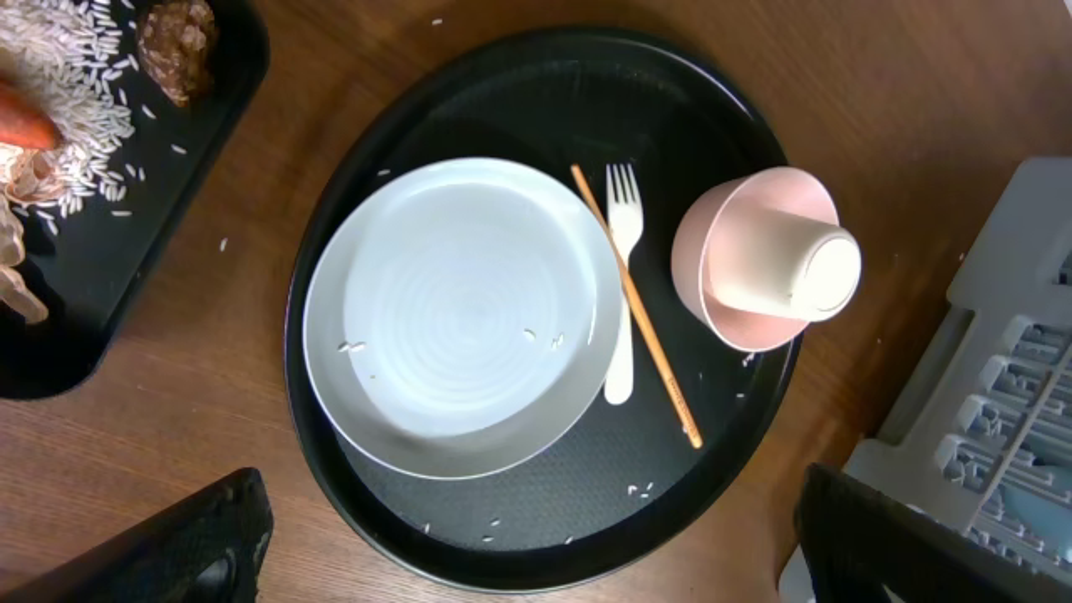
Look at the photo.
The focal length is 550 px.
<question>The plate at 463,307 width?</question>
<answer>7.3 in.</answer>
